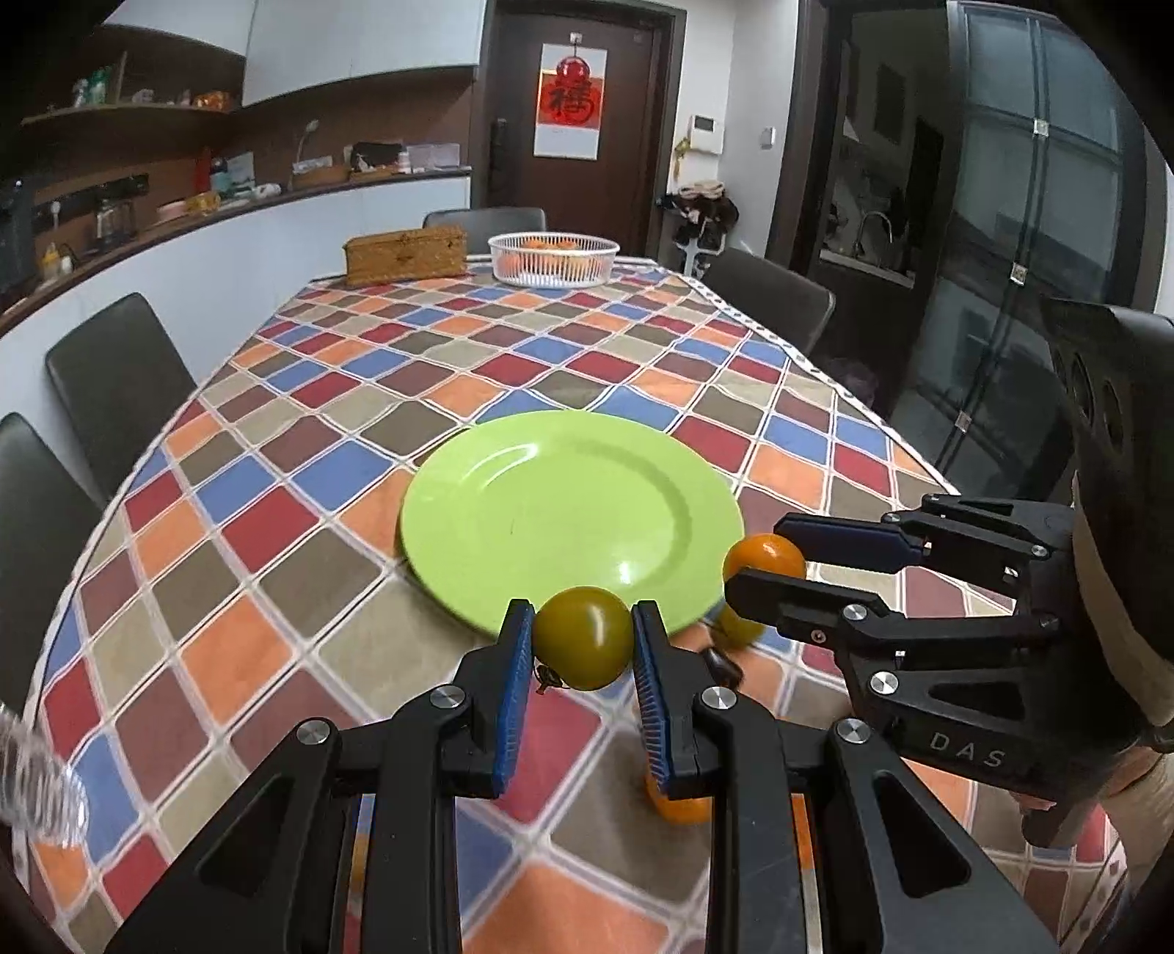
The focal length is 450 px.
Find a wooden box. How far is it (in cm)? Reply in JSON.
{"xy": [417, 253], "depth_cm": 76.2}
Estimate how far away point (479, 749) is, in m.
0.07
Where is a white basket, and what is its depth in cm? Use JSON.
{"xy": [580, 266], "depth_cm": 77.7}
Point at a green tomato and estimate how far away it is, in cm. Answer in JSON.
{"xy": [585, 637], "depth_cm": 11.3}
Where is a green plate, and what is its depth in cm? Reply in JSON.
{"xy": [536, 505], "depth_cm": 30.4}
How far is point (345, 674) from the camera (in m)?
0.20
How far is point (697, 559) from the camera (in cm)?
26.4
